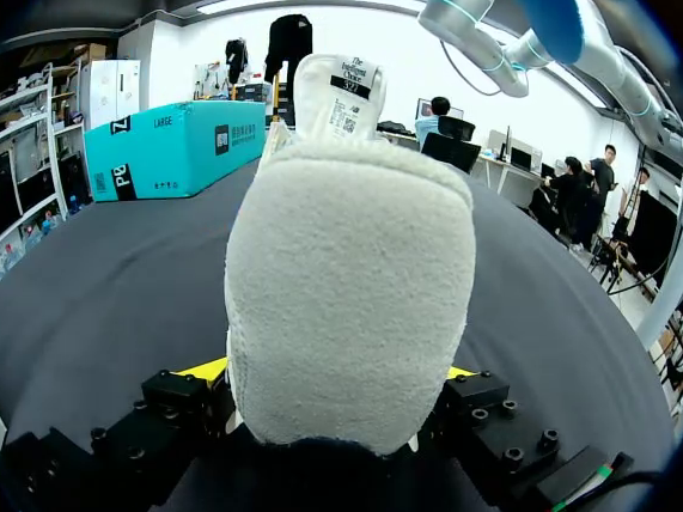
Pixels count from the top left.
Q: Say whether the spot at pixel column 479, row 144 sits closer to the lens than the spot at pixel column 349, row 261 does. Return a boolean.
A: False
